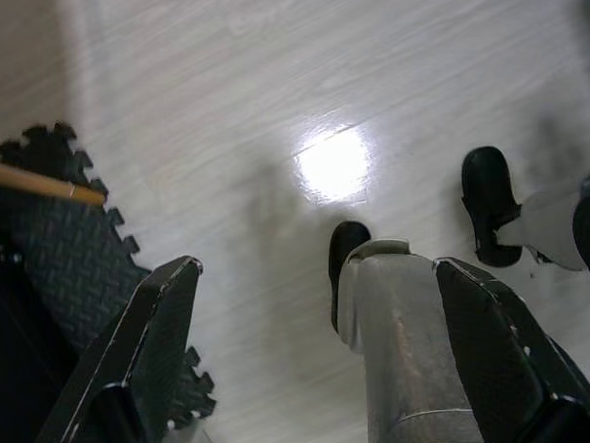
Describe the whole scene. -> The camera looks down at a pale, wood-look floor with a bright light reflected in it. Grey metallic parts with black ends stand at the lower middle and right, and a black interlocking mat lies at the left with a thin brown stick above it. Two worn, dark gripper fingers reach in from the bottom.
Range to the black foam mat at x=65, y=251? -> roughly 24.7 inches
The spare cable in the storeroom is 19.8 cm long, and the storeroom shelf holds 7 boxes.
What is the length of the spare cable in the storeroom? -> 19.8 cm
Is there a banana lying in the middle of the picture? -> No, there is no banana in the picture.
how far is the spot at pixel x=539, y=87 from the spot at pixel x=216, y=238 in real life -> roughly 21.8 inches
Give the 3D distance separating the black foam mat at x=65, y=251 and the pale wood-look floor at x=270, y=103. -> roughly 15.7 inches
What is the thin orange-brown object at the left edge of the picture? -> It is a thin rod or stick that looks like wood.
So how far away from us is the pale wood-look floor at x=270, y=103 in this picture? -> roughly 24.5 inches
